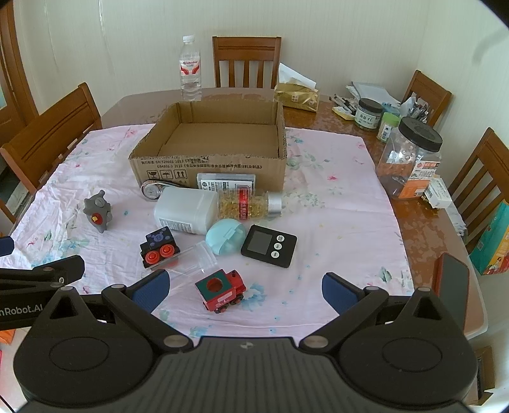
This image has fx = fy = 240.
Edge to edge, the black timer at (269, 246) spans three inches.
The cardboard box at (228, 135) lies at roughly twenty inches from the camera.
